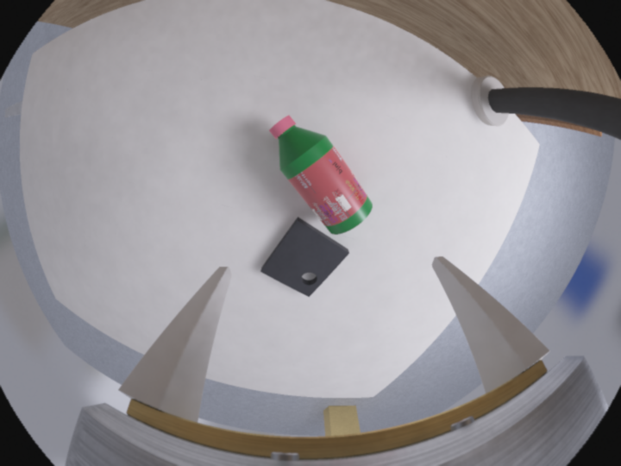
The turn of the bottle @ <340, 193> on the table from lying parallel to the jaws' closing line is 55 degrees.
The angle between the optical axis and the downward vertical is 26 degrees.
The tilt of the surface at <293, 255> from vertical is 90 degrees.
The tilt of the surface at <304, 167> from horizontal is 13 degrees.
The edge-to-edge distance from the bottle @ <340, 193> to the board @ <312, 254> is 0.02 meters.
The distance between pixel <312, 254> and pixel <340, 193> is 0.12 meters.
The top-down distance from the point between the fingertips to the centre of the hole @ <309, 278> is 0.16 meters.
